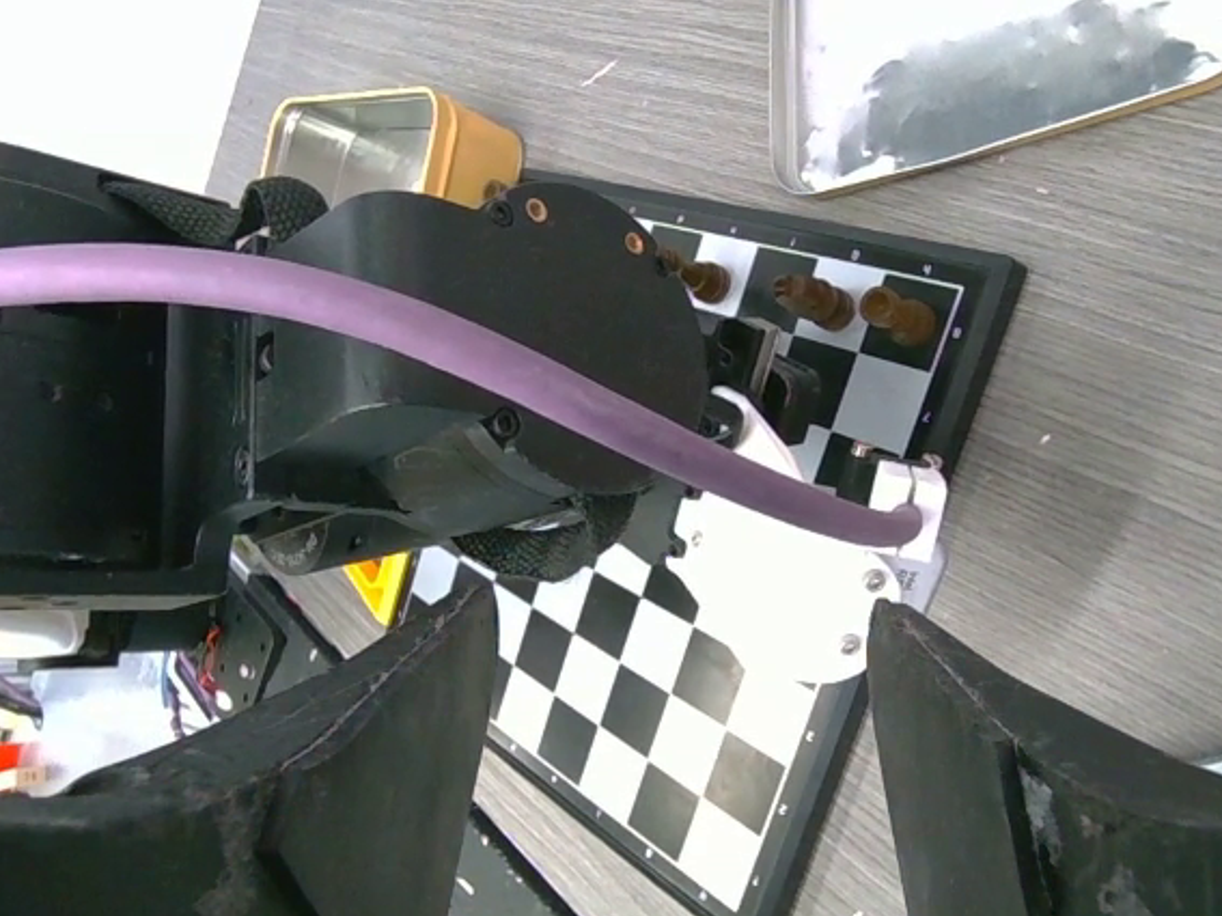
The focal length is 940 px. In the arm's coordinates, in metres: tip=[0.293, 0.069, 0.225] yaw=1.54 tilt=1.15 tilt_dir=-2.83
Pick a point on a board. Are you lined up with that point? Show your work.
Board: at (679, 746)
Spot straight below the gripper: (1060, 638)
Error right in the image ≈ -0.156 m
Error up in the image ≈ -0.046 m
Image right, in the arm's axes = (cos(yaw), sin(yaw)) = (cos(1.54), sin(1.54)) = (0.031, 1.000)
Image up, in the arm's axes = (-sin(yaw), cos(yaw)) = (-1.000, 0.031)
Move = error right × image right + error up × image up = -0.156 × (0.031, 1.000) + (-0.046) × (-1.000, 0.031) = (0.041, -0.157) m
Goal = tip + move = (0.293, 0.069) + (0.041, -0.157) = (0.334, -0.088) m
Distance to move = √(0.041² + (-0.157)²) = 0.162 m
Lined up (within 0.02 m)? 0.162 ≥ 0.02, so no
